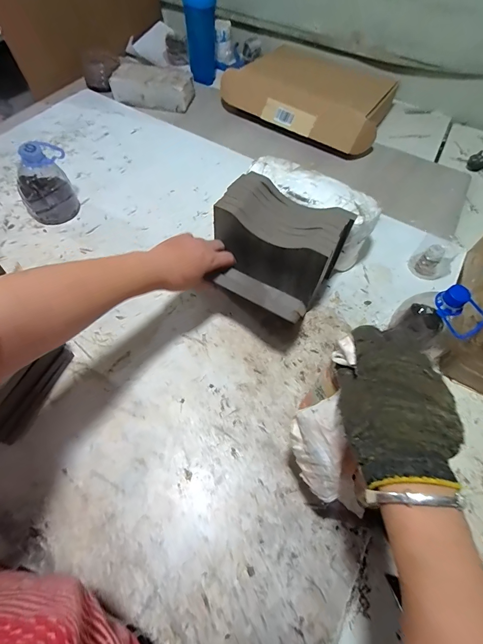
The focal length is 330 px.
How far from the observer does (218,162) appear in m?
0.812

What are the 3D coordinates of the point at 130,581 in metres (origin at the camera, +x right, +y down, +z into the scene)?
(-0.127, 0.297, 0.380)

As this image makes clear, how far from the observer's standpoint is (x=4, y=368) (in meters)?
0.259

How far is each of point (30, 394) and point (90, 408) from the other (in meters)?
0.082

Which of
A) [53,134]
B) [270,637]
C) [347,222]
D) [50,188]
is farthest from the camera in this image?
[53,134]

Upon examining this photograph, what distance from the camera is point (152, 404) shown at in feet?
1.610

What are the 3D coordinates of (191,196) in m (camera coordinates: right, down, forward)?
(-0.112, -0.283, 0.752)

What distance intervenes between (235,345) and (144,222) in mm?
352

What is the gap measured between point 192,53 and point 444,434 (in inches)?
47.54

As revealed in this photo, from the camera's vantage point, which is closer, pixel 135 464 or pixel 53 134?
pixel 135 464

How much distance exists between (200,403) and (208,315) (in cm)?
15.9

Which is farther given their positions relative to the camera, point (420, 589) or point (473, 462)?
point (473, 462)

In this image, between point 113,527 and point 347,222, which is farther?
point 347,222

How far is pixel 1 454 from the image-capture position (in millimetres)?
440

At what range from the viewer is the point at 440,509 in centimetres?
21.2

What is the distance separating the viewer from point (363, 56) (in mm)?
994

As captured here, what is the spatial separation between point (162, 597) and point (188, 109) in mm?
1080

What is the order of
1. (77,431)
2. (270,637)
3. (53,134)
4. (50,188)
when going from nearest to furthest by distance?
(270,637), (77,431), (50,188), (53,134)

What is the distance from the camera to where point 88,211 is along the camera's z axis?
705mm

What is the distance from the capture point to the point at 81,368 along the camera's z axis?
513 millimetres

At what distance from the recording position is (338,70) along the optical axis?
988mm

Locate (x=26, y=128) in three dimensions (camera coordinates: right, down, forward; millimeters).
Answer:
(-553, -500, 855)

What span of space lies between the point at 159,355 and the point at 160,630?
33.4 centimetres
